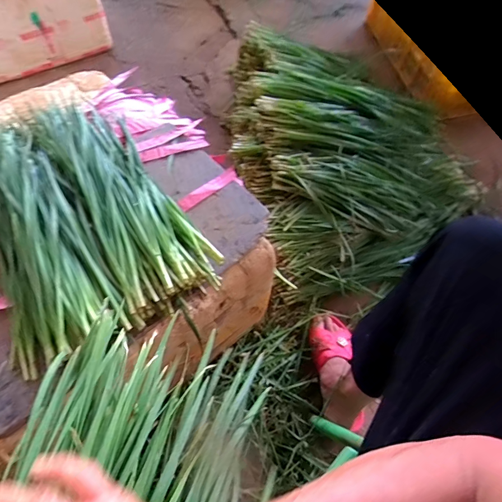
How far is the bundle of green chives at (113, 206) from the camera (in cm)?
50.2
